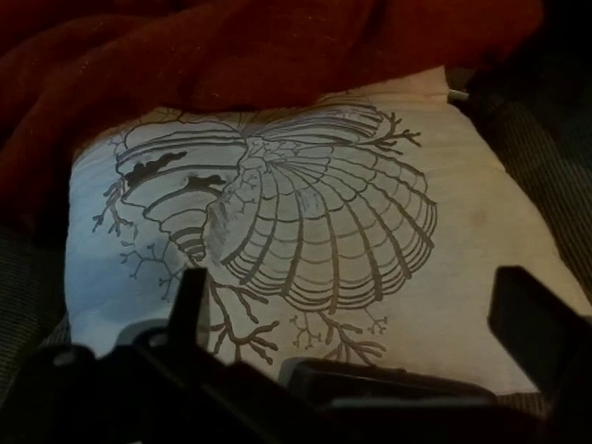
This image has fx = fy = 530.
* **far object the surface at (x=84, y=290) vs the surface at (x=311, y=87):** surface at (x=311, y=87)
* **more remote of the surface at (x=153, y=25) and the surface at (x=241, y=410):** surface at (x=153, y=25)
* **the surface at (x=241, y=410) distance from the surface at (x=45, y=174) (cm):** 53.6
* **the surface at (x=30, y=106) → the surface at (x=153, y=25) length (cm):** 15.5
* **range to the surface at (x=45, y=174) (cm):** 54.6
* **camera-to-surface at (x=30, y=106) distance (cm):** 50.0
* **viewer distance to the surface at (x=116, y=101) (cm):** 48.4
